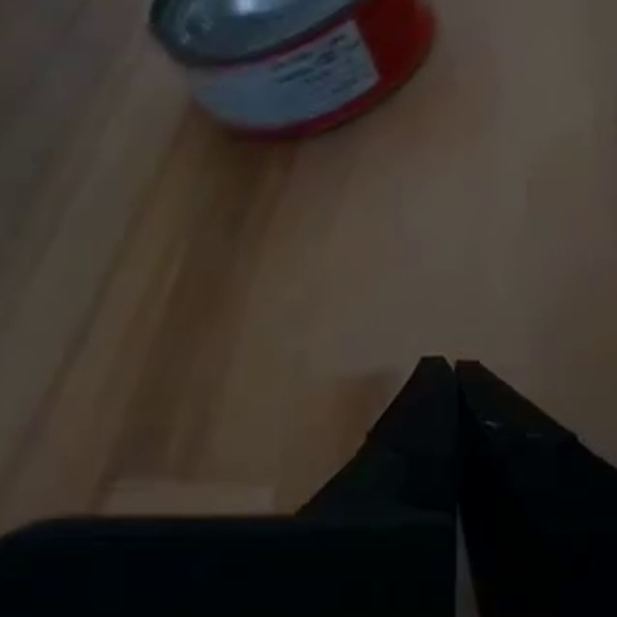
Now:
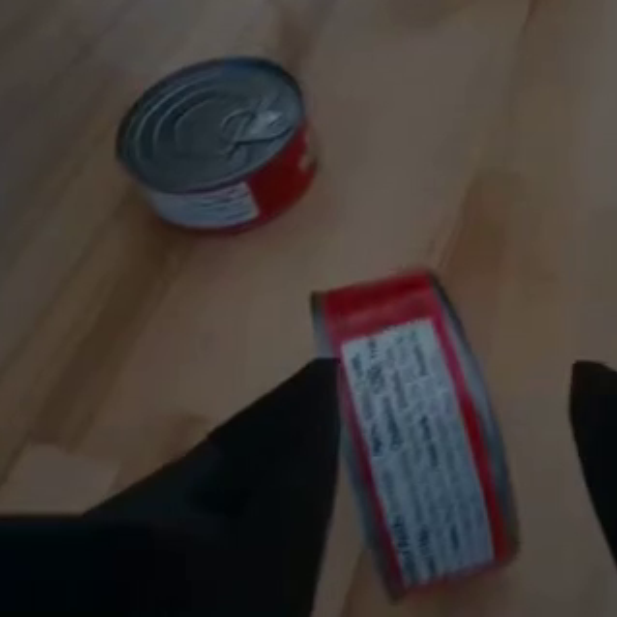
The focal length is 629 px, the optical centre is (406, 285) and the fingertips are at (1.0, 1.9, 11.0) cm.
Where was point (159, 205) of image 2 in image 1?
[229, 110]
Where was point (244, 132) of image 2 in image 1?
out of view
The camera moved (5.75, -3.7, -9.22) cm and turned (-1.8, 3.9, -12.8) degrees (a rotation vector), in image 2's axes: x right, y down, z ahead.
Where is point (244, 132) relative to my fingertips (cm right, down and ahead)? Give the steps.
In image 1: out of view, so can't triangulate
Depth ≈ 27.4 cm
Right of the camera = (x - centre x) × depth / focal length = (244 - 406) × 27.4 / 629 = -7.1 cm
Down from the camera = (y - centre y) × depth / focal length = (132 - 285) × 27.4 / 629 = -6.7 cm
Offset = (right, down, depth) - fingertips = (-7.1, -6.7, 27.4) - (1.0, 1.9, 11.0) = (-8.1, -8.6, 16.4) cm
Would closing now pinch that exact spot? no
